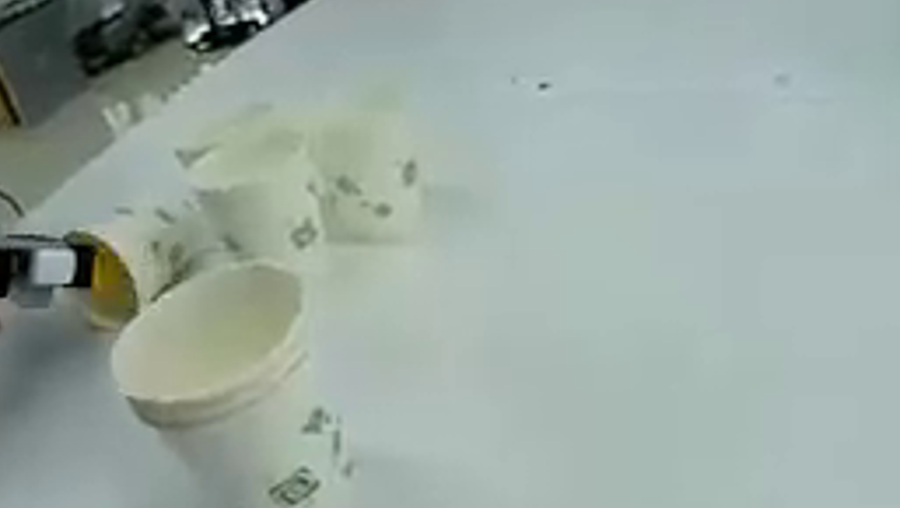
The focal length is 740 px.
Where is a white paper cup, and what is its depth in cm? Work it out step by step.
Position in the image: (197, 352)
Endpoints: (162, 434), (324, 389)
Size in pixels = sqrt((324 - 162)**2 + (434 - 389)**2) = 168 px
Physical size ~ 5.7 cm
Distance = focal length * physical size / size in pixels = 740 * 5.7 / 168 = 25.1 cm
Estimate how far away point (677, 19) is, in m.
0.644
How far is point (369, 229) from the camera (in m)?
0.449
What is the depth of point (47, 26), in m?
4.452
